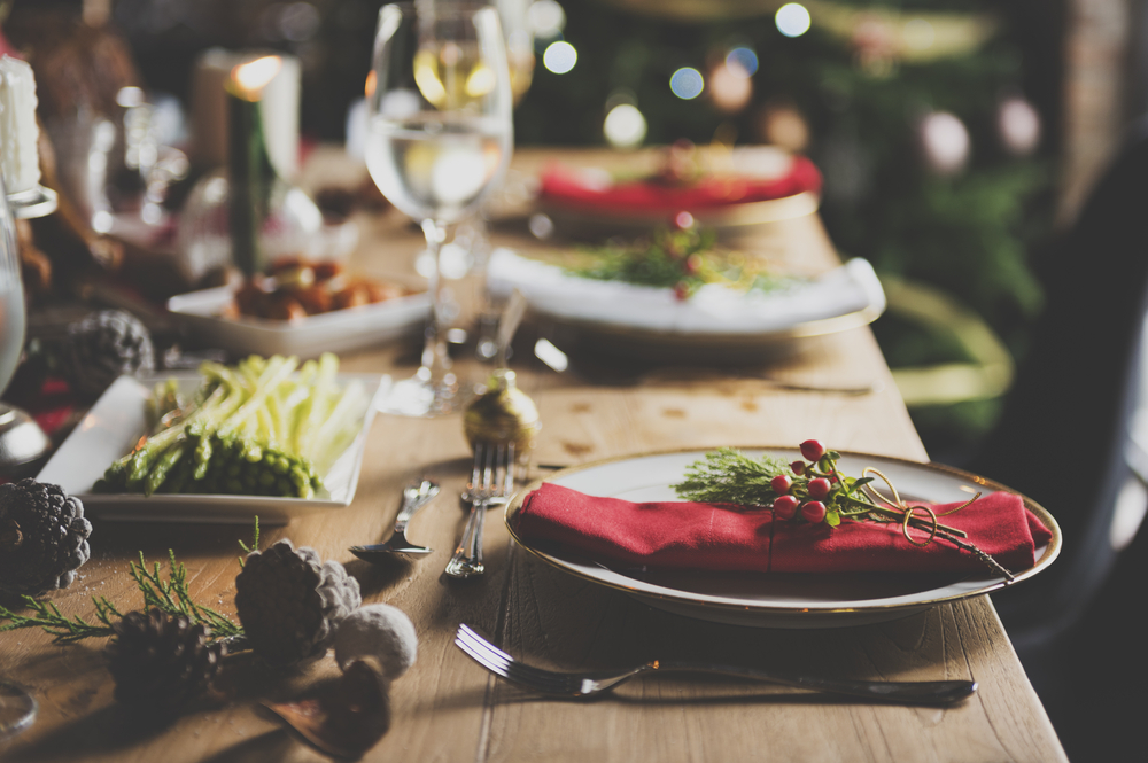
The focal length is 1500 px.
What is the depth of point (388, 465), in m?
0.905
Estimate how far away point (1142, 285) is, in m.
1.328
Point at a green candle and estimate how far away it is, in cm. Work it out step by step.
Pixel: (248, 160)
Opposite edges: (246, 274), (250, 61)
Size in pixels = √((250 − 246)² + (274 − 61)²) = 213 px
Physical size ≈ 17.1 cm
Depth = focal length × physical size ÷ size in pixels = 1500 × 17.1 ÷ 213 = 120.4 cm
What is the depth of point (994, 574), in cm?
69.1
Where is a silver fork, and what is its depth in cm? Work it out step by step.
Pixel: (611, 679)
Opposite edges: (455, 643), (969, 693)
Size in pixels = √((969 − 455)² + (693 − 643)²) = 516 px
Physical size ≈ 22.7 cm
Depth = focal length × physical size ÷ size in pixels = 1500 × 22.7 ÷ 516 = 66.0 cm
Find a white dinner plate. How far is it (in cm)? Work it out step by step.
Pixel: (782, 590)
Opposite edges: (511, 530), (1044, 567)
Size in pixels = √((1044 − 511)² + (567 − 530)²) = 534 px
Physical size ≈ 25.0 cm
Depth = focal length × physical size ÷ size in pixels = 1500 × 25.0 ÷ 534 = 70.2 cm
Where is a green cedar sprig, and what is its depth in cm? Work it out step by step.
Pixel: (839, 500)
Opposite edges: (688, 466), (1011, 574)
Size in pixels = √((1011 − 688)² + (574 − 466)²) = 341 px
Physical size ≈ 17.6 cm
Depth = focal length × physical size ÷ size in pixels = 1500 × 17.6 ÷ 341 = 77.4 cm
